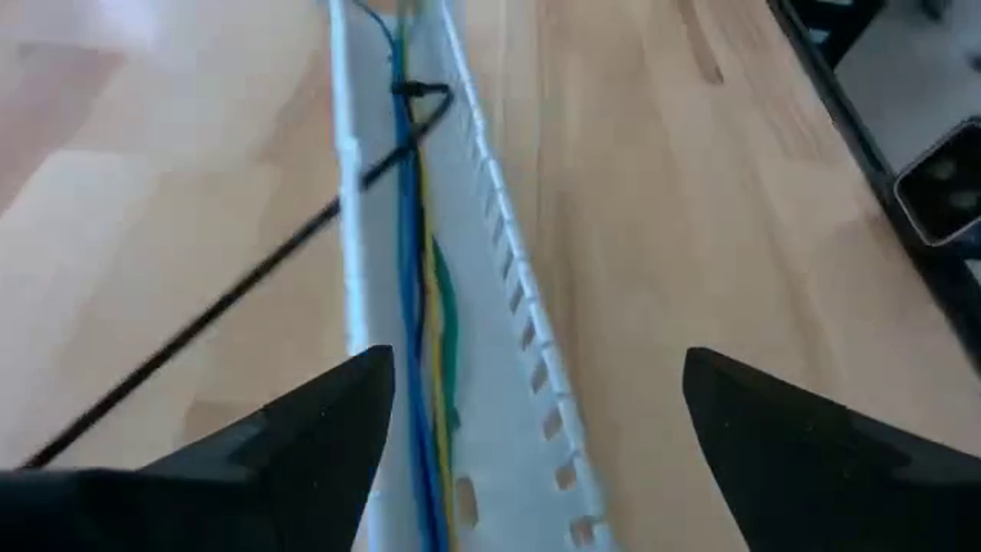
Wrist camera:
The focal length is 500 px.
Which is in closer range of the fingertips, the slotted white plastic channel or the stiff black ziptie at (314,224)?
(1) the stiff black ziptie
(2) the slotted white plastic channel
2
